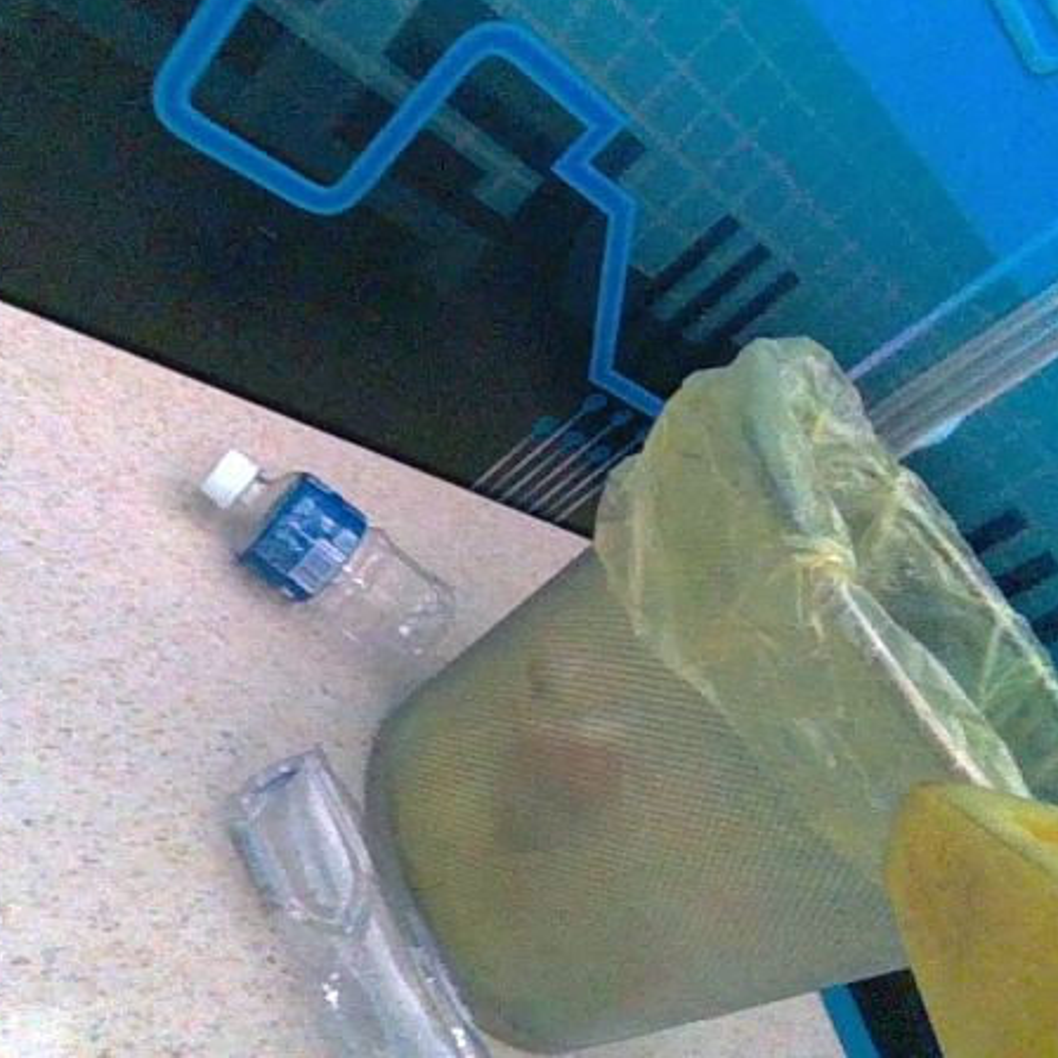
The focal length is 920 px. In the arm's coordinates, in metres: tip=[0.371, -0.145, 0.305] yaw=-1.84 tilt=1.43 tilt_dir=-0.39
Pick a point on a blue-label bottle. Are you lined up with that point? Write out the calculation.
Blue-label bottle: pixel (312, 544)
Spot straight below the gripper: below the picture
Error right in the picture ~ 0.117 m
Error up in the picture ~ 0.329 m
Picture right, in the arm's axes = (cos(yaw), sin(yaw)) = (cos(-1.84), sin(-1.84)) = (-0.266, -0.964)
Picture up, in the arm's axes = (-sin(yaw), cos(yaw)) = (0.964, -0.266)
Move = error right * picture right + error up * picture up = 0.117 * (-0.266, -0.964) + 0.329 * (0.964, -0.266) = (0.286, -0.200) m
Goal = tip + move = (0.371, -0.145) + (0.286, -0.200) = (0.657, -0.345) m
Length of the move = sqrt(0.286**2 + (-0.200)**2) = 0.349 m
Lined up (within 0.02 m)? 0.349 >= 0.02, so no
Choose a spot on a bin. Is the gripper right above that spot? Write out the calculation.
Bin: pixel (655, 870)
Spot straight below the gripper: below the picture
Error right in the picture ~ 0.243 m
Error up in the picture ~ 0.148 m
Picture right, in the arm's axes = (cos(yaw), sin(yaw)) = (cos(-1.84), sin(-1.84)) = (-0.266, -0.964)
Picture up, in the arm's axes = (-sin(yaw), cos(yaw)) = (0.964, -0.266)
Move = error right * picture right + error up * picture up = 0.243 * (-0.266, -0.964) + 0.148 * (0.964, -0.266) = (0.078, -0.274) m
Goal = tip + move = (0.371, -0.145) + (0.078, -0.274) = (0.449, -0.419) m
Length of the move = sqrt(0.078**2 + (-0.274)**2) = 0.285 m
Lined up (within 0.02 m)? 0.285 >= 0.02, so no
